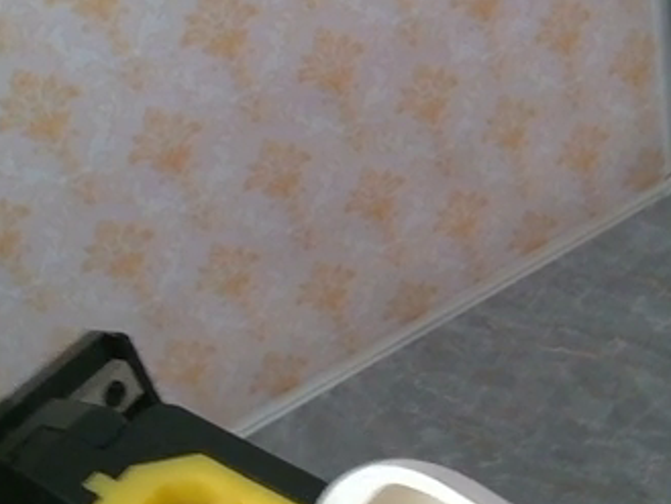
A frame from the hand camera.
Out of the spot at (459, 90) and the spot at (153, 62), which is closer in? The spot at (153, 62).
Judging from the image, how far is the spot at (153, 62) from the spot at (1, 125) in cm? roughly 11.5 cm
Estimate the camera's range to the spot at (1, 125). Answer in cm. Somewhere near 56.3 cm.
Check which of the spot at (362, 309) and the spot at (274, 490) is farther from the camera. The spot at (362, 309).
I'd like the distance from the camera to the spot at (282, 141). Answer in cm. The depth is 65.1 cm.
Please report the distance between the lens and the spot at (521, 31). Answer in cm. That's 69.8 cm.
